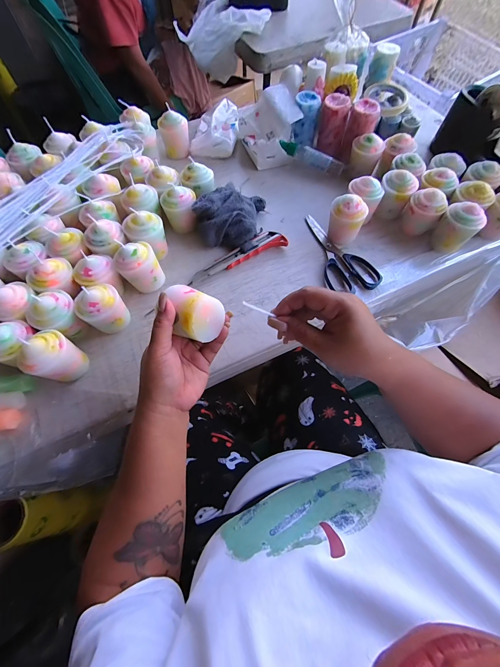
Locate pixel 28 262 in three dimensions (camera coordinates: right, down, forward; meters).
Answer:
(-0.320, -0.103, 0.405)

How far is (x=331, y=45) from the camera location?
1.897ft

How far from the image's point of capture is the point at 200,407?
2.009 feet

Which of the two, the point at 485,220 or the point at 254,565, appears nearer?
the point at 254,565

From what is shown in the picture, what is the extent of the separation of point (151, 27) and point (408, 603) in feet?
5.236

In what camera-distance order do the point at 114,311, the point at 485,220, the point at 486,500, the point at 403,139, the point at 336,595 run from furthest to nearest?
the point at 403,139, the point at 485,220, the point at 114,311, the point at 486,500, the point at 336,595

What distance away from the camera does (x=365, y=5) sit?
36.90 inches

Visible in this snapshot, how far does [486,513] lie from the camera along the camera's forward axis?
19.7 centimetres

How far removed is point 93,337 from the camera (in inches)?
16.19

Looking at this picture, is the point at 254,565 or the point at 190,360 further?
the point at 190,360

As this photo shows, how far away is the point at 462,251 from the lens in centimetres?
48.9

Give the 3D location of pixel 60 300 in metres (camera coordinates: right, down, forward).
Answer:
(-0.246, -0.042, 0.365)

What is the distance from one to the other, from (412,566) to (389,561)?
0.045ft

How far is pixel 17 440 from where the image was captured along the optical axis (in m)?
0.346

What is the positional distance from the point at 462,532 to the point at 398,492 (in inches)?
1.78

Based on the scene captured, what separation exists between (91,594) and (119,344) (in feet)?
0.903

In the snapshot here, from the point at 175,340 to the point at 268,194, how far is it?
1.280 ft

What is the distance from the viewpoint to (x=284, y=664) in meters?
0.155

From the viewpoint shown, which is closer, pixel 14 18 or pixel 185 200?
pixel 185 200

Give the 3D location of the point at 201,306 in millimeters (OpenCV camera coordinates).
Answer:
(-49, -27, 286)

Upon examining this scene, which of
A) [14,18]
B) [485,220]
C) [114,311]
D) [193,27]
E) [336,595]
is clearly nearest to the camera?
[336,595]

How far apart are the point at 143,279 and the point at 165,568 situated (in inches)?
13.66

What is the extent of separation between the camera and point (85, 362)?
1.261 feet
